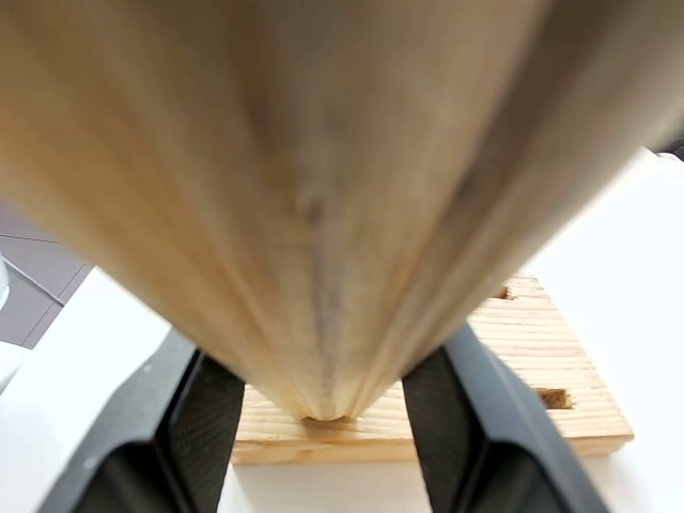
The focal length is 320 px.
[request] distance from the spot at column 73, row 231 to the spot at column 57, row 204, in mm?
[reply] 4 millimeters
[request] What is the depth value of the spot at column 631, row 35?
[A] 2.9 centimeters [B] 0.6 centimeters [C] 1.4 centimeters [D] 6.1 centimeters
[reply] A
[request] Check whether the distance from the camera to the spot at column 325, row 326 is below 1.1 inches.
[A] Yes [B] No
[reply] B
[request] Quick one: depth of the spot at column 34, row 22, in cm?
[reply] 2.8 centimeters
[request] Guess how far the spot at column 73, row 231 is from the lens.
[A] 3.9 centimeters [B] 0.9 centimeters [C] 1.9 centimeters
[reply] A
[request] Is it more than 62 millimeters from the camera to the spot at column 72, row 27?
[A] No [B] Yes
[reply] A
